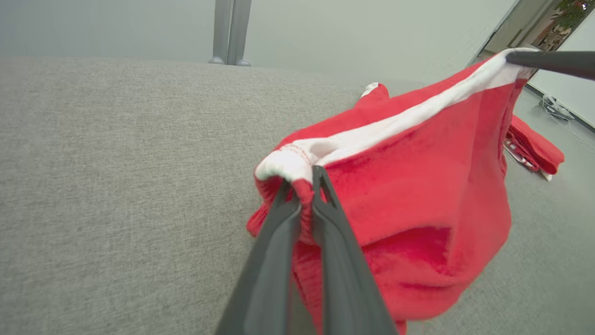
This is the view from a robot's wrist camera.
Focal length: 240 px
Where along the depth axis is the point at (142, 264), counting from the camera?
0.123 metres.
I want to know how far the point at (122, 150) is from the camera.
0.164 metres.
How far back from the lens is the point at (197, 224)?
0.144 metres.
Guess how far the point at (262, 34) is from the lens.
0.575 metres.
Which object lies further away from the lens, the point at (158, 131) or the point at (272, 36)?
The point at (272, 36).
